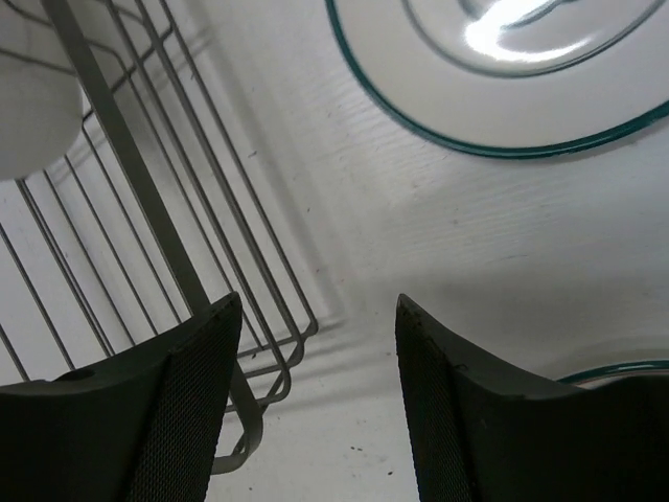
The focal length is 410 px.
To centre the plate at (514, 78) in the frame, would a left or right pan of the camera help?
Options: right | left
right
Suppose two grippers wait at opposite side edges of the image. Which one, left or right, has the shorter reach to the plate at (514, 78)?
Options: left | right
right
